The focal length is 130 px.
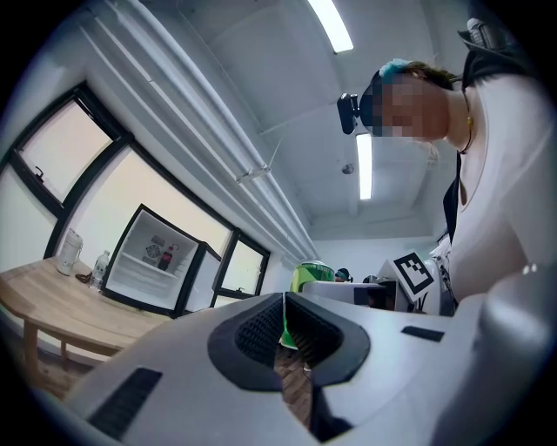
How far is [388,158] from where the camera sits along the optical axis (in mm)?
1770

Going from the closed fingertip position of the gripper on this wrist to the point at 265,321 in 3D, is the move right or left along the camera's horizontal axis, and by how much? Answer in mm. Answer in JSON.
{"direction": "left", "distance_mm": 18}

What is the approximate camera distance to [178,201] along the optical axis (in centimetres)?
119.2

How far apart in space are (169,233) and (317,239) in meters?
3.12

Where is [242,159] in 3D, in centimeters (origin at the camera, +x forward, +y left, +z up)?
(112.8, 34.7, 60.0)

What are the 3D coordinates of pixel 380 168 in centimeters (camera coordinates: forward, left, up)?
(199.3, -189.3, 104.2)

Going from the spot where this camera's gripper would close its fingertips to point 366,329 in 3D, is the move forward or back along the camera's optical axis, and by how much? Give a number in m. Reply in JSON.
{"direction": "back", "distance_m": 0.063}

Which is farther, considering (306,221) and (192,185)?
(306,221)

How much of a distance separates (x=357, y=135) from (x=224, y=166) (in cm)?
158.1

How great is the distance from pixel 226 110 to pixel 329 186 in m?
2.43

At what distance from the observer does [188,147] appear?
982 mm

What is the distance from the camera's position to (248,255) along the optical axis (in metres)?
2.02

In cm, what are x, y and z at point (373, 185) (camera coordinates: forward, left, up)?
(236.4, -198.4, 80.5)

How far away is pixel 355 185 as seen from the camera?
2.40 metres

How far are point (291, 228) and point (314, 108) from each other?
179.1cm

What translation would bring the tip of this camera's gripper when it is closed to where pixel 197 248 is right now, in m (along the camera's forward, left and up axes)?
(0.597, 0.504, -0.095)

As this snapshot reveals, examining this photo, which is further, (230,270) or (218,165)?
(230,270)

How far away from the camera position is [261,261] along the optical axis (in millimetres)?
2290

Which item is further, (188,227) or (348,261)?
(348,261)

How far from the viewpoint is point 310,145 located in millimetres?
2001

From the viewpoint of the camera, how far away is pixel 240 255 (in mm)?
1869

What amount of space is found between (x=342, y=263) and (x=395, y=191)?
2.00m

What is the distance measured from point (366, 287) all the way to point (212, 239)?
5.559 feet

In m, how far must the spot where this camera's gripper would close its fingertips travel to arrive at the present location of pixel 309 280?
0.06

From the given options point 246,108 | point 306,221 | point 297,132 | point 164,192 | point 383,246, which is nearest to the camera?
point 164,192

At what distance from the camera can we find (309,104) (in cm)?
140.7

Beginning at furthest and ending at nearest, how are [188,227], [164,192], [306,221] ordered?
1. [306,221]
2. [188,227]
3. [164,192]
